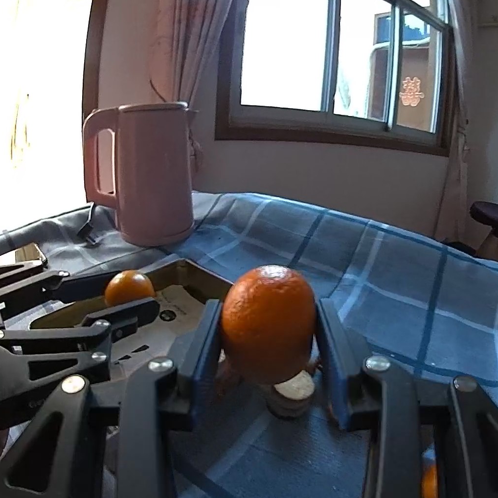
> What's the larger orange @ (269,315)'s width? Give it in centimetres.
Around 3.4 centimetres across.
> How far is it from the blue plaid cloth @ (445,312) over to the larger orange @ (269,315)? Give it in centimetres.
Approximately 33.9 centimetres.
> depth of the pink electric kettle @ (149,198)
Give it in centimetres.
Maybe 45.0 centimetres.
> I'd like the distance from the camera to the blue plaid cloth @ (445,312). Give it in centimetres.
Maybe 33.1 centimetres.
